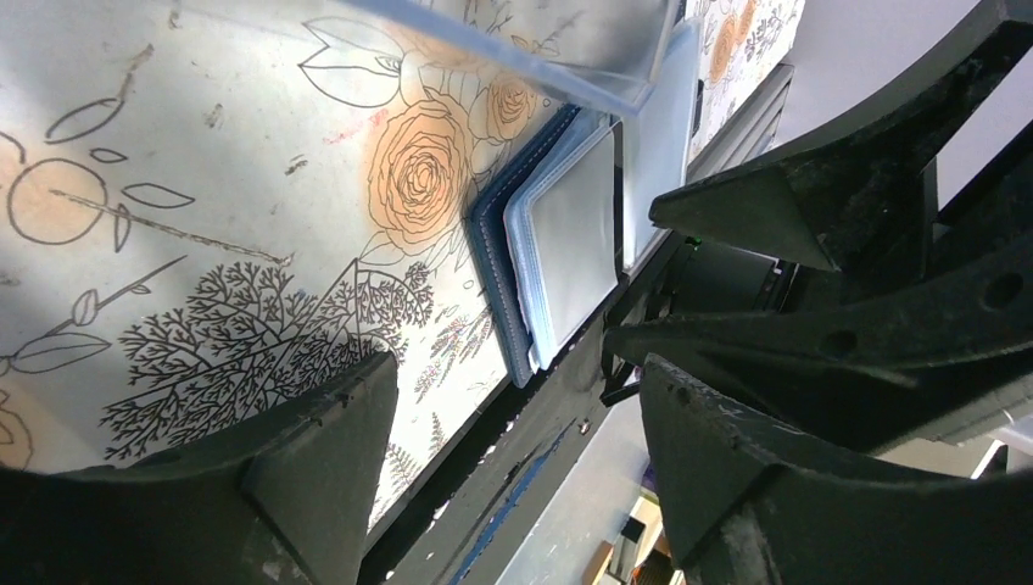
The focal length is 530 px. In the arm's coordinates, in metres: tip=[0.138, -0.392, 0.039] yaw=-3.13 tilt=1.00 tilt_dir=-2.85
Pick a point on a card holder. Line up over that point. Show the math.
Card holder: pixel (485, 228)
Going straight down, the gripper lands at: (427, 324)
Error right in the image ≈ 0.025 m
Error up in the image ≈ 0.024 m
Image right, in the arm's axes = (cos(yaw), sin(yaw)) = (cos(-3.13), sin(-3.13)) = (-1.000, -0.012)
Image up, in the arm's axes = (-sin(yaw), cos(yaw)) = (0.012, -1.000)
Move = error right × image right + error up × image up = 0.025 × (-1.000, -0.012) + 0.024 × (0.012, -1.000) = (-0.025, -0.024) m
Goal = tip + move = (0.138, -0.392) + (-0.025, -0.024) = (0.113, -0.416) m
Length of the move = √((-0.025)² + (-0.024)²) = 0.035 m
Already lined up (within 0.02 m)? 0.035 ≥ 0.02, so no
